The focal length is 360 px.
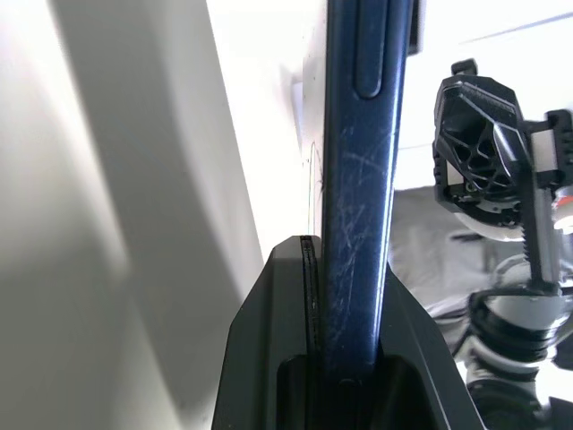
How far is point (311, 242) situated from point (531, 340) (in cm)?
24.0

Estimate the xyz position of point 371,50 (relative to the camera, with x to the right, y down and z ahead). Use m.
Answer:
(0.014, -0.027, 0.056)

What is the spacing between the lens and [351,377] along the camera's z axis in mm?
60

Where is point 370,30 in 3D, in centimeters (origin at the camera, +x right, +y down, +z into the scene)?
(1.3, -2.9, 5.6)

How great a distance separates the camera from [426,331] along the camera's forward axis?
66 millimetres

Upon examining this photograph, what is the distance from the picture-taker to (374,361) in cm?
6.0

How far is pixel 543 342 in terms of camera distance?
0.24 metres

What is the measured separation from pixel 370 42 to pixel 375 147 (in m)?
0.02

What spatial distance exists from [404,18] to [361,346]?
0.179 feet

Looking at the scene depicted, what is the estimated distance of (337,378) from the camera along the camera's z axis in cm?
6.0

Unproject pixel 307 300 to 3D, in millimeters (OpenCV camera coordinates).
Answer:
(4, 16, 68)

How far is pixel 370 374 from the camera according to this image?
61 millimetres

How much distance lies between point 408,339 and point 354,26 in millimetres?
54

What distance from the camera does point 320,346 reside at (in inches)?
2.36

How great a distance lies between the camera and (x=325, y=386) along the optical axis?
61mm

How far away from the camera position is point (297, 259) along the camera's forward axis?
3.07 inches
